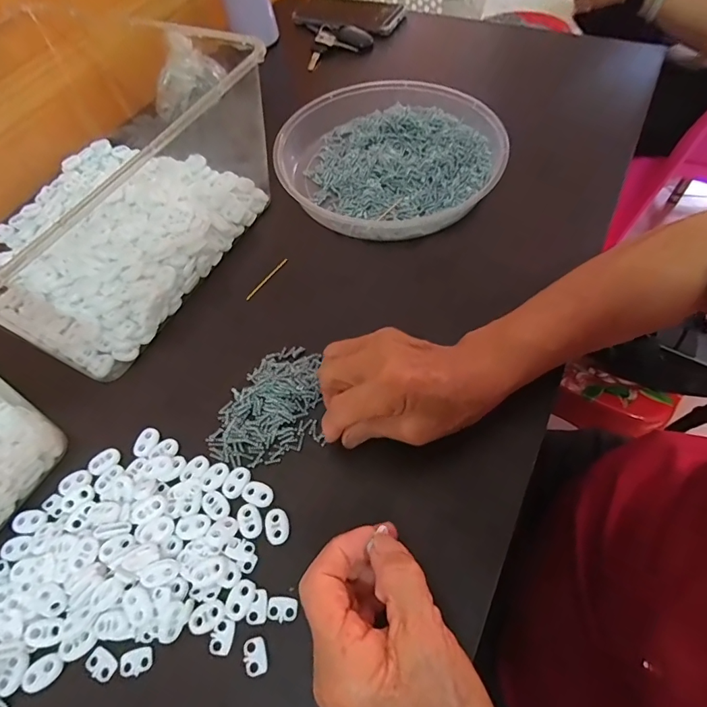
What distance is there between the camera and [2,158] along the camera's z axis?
1.584 ft

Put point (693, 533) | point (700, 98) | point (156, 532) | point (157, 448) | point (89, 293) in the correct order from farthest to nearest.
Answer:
point (700, 98) > point (89, 293) > point (157, 448) > point (156, 532) > point (693, 533)

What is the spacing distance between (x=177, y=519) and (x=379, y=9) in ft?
2.522

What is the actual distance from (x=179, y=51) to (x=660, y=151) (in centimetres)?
95.8

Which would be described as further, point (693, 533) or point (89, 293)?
point (89, 293)

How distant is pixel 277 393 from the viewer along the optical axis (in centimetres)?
33.9

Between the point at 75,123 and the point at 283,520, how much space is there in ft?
1.735

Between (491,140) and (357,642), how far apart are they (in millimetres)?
457

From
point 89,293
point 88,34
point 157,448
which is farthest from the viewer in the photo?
point 88,34

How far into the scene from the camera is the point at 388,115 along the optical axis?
50.5 cm

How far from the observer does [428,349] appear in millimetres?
281

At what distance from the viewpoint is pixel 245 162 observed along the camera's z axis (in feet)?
1.575

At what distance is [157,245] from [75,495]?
215 mm

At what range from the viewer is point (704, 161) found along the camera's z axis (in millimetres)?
919

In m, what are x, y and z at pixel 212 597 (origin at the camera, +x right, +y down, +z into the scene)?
(-0.088, 0.152, 0.271)

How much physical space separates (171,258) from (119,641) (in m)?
0.286

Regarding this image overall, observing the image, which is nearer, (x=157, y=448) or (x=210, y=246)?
(x=157, y=448)

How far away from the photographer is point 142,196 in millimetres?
432

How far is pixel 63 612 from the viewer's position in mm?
273

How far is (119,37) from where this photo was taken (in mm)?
539

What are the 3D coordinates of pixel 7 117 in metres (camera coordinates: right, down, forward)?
(-0.376, -0.257, 0.472)

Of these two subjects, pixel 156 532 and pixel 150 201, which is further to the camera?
pixel 150 201

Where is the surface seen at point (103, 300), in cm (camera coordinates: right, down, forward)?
(-21.6, -4.6, 37.5)
